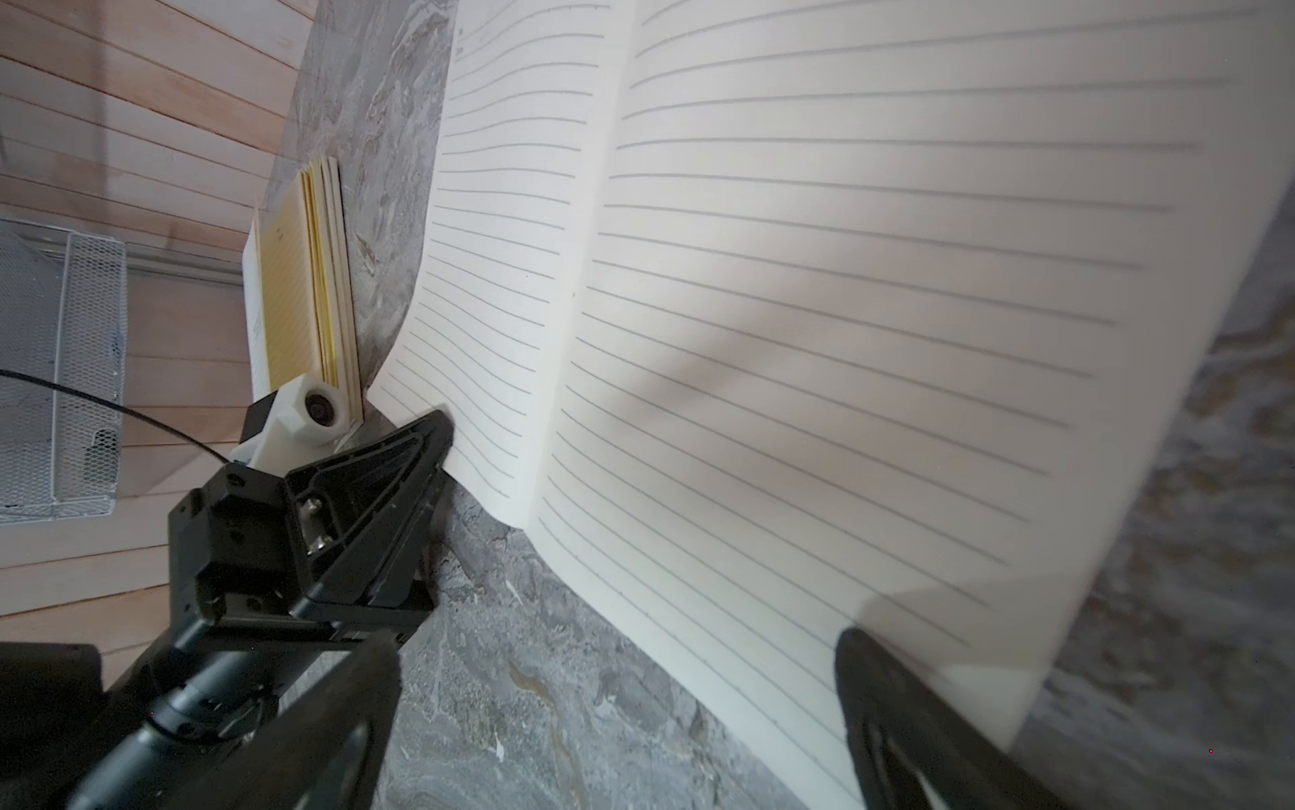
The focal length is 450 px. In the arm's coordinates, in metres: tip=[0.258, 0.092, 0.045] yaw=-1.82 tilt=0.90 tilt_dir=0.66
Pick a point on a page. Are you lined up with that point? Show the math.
Page: at (807, 279)
Going straight down, the gripper lands at: (722, 606)
Gap right in the image ≈ 0.025 m
Gap up in the image ≈ 0.077 m
Image right, in the arm's axes = (cos(yaw), sin(yaw)) = (cos(-1.82), sin(-1.82)) = (-0.247, -0.969)
Image up, in the arm's axes = (-sin(yaw), cos(yaw)) = (0.969, -0.247)
Move = gap right × image right + gap up × image up = 0.025 × (-0.247, -0.969) + 0.077 × (0.969, -0.247) = (0.068, -0.043) m
New position = tip + move = (0.258, 0.092) + (0.068, -0.043) = (0.326, 0.049) m
Length of the move = √(0.068² + (-0.043)²) = 0.080 m
Lined up (within 0.02 m)? 0.080 ≥ 0.02, so no
